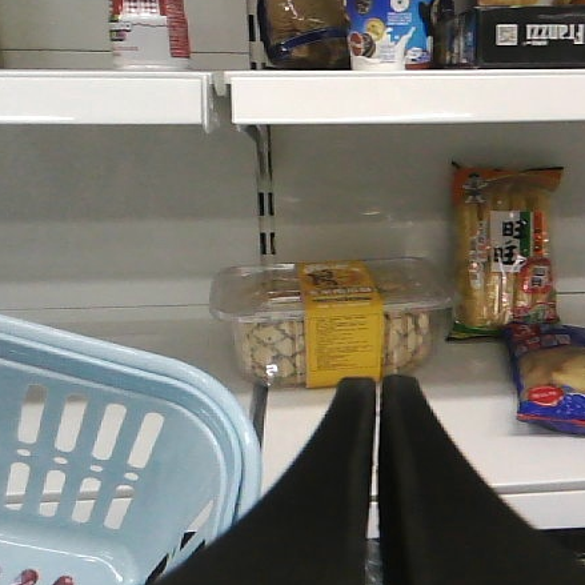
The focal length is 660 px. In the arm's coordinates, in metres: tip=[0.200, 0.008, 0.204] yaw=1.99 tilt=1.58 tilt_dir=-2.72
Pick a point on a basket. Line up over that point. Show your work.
Basket: pixel (88, 468)
Where the gripper would land: below the picture
Offset right in the picture ≈ -0.134 m
Offset up in the picture ≈ 0.157 m
Picture right, in the arm's axes = (cos(yaw), sin(yaw)) = (cos(1.99), sin(1.99)) = (-0.407, 0.913)
Picture up, in the arm's axes = (-sin(yaw), cos(yaw)) = (-0.913, -0.407)
Move = offset right * picture right + offset up * picture up = -0.134 * (-0.407, 0.913) + 0.157 * (-0.913, -0.407) = (-0.089, -0.186) m
Target = tip + move = (0.200, 0.008) + (-0.089, -0.186) = (0.111, -0.178) m
Distance to move = sqrt((-0.089)^2 + (-0.186)^2) = 0.206 m
Lined up before moving (within 0.02 m)? 0.206 >= 0.02, so no
